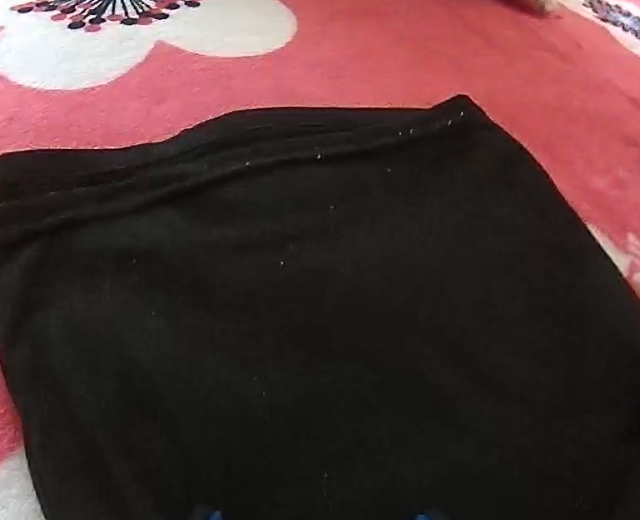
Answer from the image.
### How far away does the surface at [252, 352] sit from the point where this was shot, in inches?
7.5

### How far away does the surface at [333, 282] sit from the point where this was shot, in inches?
8.4

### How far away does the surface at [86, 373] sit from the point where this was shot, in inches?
6.9

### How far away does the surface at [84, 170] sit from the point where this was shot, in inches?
9.0

